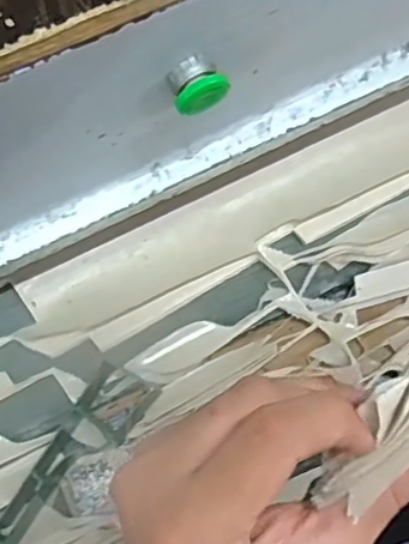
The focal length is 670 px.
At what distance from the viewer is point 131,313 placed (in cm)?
61.9

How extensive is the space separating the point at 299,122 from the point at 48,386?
322 mm

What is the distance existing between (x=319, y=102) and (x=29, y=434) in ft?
1.278

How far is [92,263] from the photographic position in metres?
0.633

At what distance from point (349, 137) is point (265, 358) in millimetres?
238

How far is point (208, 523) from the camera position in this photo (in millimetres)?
192

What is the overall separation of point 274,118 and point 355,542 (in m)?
0.418

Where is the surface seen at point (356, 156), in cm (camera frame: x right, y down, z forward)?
(15.0, -11.4, 66.9)

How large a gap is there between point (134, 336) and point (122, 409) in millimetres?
67

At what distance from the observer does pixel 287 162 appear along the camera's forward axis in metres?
0.673

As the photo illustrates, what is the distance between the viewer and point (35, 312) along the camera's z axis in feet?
2.024

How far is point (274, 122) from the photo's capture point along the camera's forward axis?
578mm

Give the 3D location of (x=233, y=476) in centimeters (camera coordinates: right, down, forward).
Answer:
(0.8, 5.9, 19.3)

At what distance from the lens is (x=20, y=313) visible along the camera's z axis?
0.617m

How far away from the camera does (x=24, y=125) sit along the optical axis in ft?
2.115

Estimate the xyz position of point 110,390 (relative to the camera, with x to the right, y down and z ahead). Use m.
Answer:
(-0.086, 0.108, 0.606)

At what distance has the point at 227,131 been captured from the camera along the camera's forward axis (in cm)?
57.2
